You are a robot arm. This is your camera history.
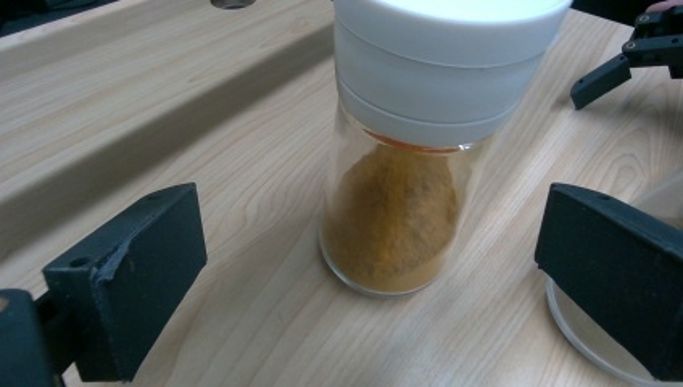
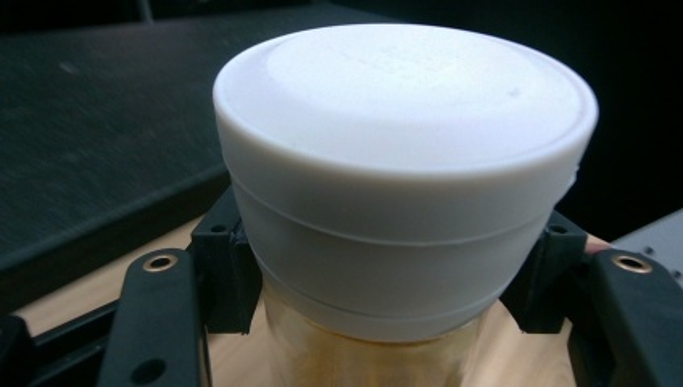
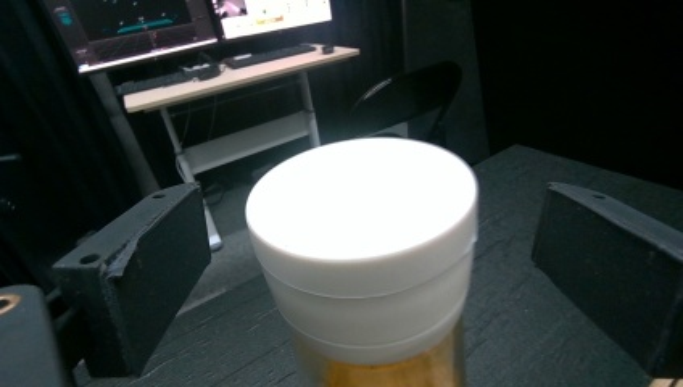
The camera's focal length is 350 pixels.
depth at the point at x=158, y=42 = 79.1 inches
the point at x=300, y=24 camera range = 90.1 inches
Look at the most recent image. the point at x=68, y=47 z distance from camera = 70.4 inches
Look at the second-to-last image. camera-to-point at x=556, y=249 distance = 3.0 inches
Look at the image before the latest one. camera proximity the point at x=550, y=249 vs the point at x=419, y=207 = The point at x=419, y=207
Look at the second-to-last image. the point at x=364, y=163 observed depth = 1.9 inches
